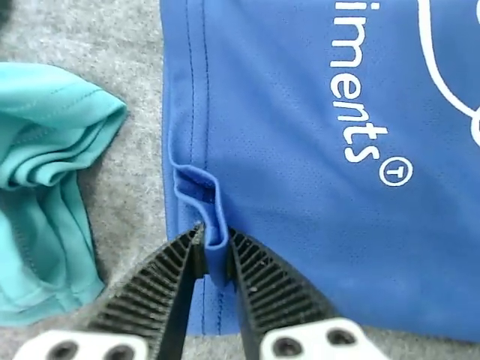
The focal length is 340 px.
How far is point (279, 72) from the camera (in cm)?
14.6
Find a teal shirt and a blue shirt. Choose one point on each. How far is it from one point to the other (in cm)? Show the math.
Teal shirt: at (44, 187), depth ≈ 15.0 cm
Blue shirt: at (315, 149), depth ≈ 14.5 cm
Difference across the image ≈ 11.8 cm
Depth difference = 15.0 − 14.5 = 0.5 cm
Straight-line distance = √(difference across the image² + depth difference²) = √(11.8² + 0.5²) = 11.8 cm
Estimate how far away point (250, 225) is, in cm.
14.6
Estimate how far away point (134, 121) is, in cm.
16.1
